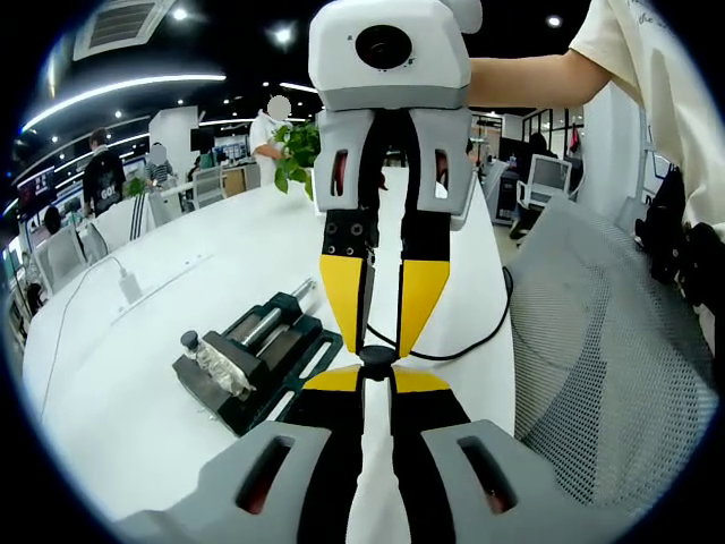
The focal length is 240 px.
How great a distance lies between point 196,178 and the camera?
2.41 m

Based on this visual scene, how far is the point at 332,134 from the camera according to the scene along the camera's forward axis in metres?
0.12

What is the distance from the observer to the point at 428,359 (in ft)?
0.74

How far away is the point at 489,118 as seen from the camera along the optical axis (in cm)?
437.7

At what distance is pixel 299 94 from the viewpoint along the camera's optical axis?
470.6cm

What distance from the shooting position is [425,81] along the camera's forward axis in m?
0.09

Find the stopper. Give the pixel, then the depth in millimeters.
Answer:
(378,357), 112 millimeters

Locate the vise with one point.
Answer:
(255, 353)

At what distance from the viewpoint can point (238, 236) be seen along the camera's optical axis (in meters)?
0.56

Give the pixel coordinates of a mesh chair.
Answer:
(589, 339)

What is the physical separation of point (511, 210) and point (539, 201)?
0.63 metres

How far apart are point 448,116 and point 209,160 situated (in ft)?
14.51

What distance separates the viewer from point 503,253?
2.01 meters

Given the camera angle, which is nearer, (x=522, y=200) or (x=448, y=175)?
(x=448, y=175)

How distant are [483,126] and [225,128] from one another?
6.25 m

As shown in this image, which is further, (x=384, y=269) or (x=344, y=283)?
(x=384, y=269)

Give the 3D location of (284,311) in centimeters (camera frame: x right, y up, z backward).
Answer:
(-9.2, -5.1, -24.2)

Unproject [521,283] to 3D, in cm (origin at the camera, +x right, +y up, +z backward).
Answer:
(22.6, -3.0, -30.7)

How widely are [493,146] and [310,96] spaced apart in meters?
4.59

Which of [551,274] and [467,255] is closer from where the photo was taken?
[551,274]
